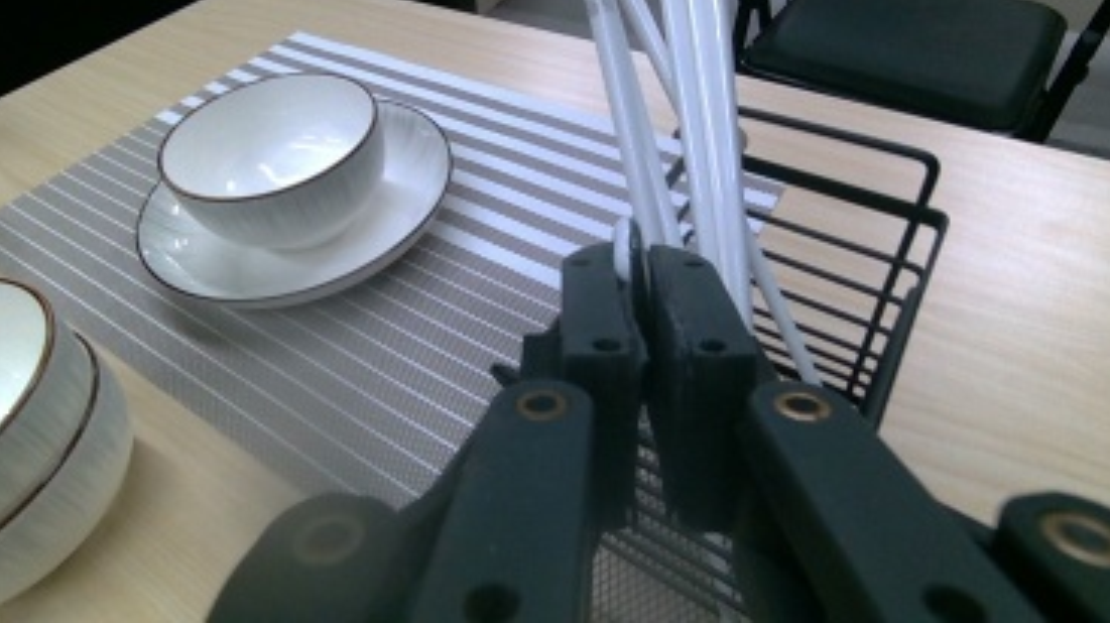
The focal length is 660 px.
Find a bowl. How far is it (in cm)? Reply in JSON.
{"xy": [270, 161], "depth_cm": 37.7}
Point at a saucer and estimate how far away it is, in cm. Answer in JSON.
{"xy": [243, 276], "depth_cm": 36.9}
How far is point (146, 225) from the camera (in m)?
0.370
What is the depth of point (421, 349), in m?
0.334
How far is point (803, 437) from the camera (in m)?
0.065
